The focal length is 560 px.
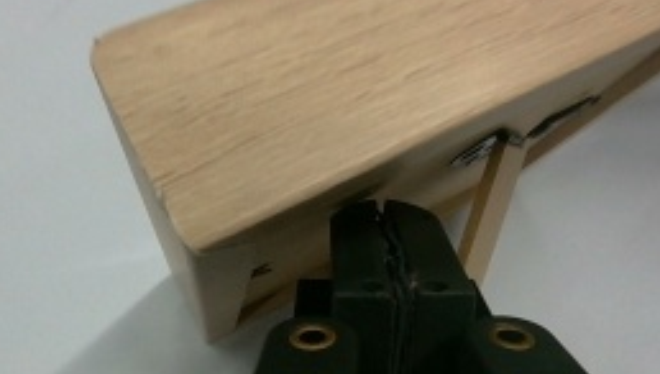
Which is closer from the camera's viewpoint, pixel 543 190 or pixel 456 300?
pixel 456 300

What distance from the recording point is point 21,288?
179mm

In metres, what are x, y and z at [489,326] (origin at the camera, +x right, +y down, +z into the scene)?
(0.022, 0.019, 0.075)

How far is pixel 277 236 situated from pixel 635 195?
0.537 ft

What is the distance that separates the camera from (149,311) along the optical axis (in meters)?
0.17

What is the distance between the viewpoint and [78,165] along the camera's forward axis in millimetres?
213

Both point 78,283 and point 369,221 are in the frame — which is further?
point 78,283

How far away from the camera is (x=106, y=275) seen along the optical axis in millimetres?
181

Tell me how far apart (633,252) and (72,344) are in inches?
7.16

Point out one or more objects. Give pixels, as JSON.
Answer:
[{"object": "thin wooden slat", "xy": [487, 208]}]

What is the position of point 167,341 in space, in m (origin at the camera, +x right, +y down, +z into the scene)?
(-0.050, 0.047, 0.166)

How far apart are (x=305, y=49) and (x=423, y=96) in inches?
0.72

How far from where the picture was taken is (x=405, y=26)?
8.6cm

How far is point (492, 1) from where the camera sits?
8.9 cm

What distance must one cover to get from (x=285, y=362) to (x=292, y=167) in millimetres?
25

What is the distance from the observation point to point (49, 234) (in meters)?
0.19

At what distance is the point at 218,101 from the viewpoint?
78 millimetres

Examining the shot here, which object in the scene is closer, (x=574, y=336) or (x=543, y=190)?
(x=574, y=336)
